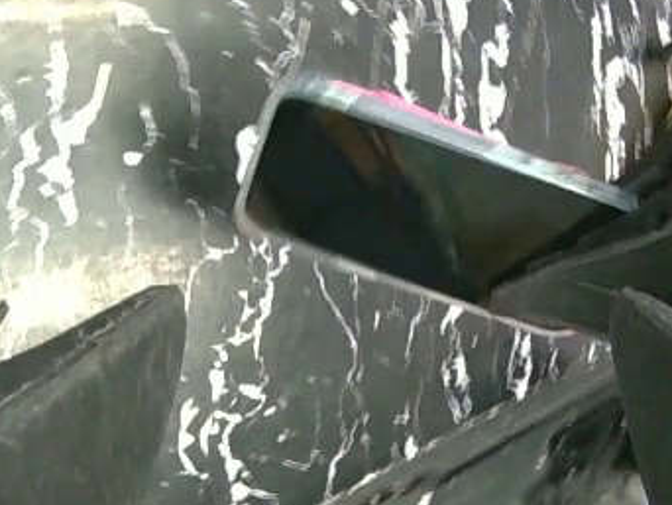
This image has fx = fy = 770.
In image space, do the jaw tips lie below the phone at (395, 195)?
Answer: yes
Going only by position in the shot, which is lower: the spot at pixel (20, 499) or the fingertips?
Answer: the spot at pixel (20, 499)
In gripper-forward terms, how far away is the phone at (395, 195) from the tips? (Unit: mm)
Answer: around 106 mm
